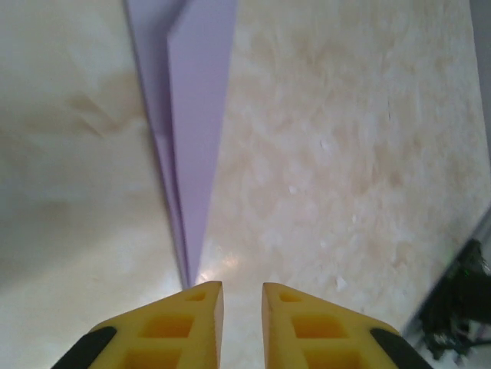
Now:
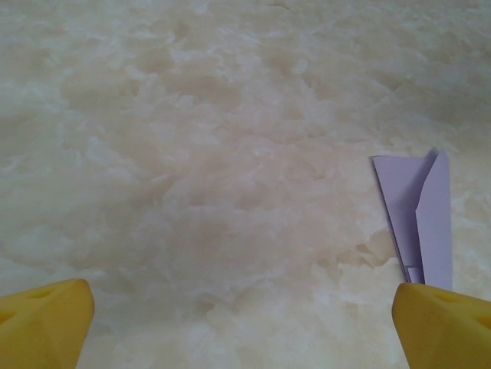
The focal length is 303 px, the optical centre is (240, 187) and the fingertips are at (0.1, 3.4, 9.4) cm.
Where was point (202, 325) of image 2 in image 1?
out of view
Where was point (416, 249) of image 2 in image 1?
[165, 102]
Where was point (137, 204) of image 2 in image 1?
out of view
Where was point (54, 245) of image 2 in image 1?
out of view
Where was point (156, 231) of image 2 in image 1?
out of view
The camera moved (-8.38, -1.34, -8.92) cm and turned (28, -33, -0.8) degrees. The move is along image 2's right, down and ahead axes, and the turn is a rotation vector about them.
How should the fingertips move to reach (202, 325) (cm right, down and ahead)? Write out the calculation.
Match in image 1: out of view, so can't triangulate
Depth by eye: about 20.7 cm
Right of the camera = (x - centre x) * depth / focal length = (202 - 240) * 20.7 / 303 = -2.6 cm
Down from the camera = (y - centre y) * depth / focal length = (325 - 187) * 20.7 / 303 = 9.4 cm
Offset = (right, down, depth) - fingertips = (-2.6, 9.4, 20.7) - (0.1, 3.4, 9.4) = (-2.7, 6.0, 11.3) cm
Between the fingers? no
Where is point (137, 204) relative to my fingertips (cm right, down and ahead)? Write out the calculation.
Match in image 1: out of view, so can't triangulate
Depth by eye: about 24.0 cm
Right of the camera = (x - centre x) * depth / focal length = (137 - 240) * 24.0 / 303 = -8.2 cm
Down from the camera = (y - centre y) * depth / focal length = (204 - 187) * 24.0 / 303 = 1.3 cm
Offset = (right, down, depth) - fingertips = (-8.2, 1.3, 24.0) - (0.1, 3.4, 9.4) = (-8.3, -2.1, 14.6) cm
Between the fingers? no
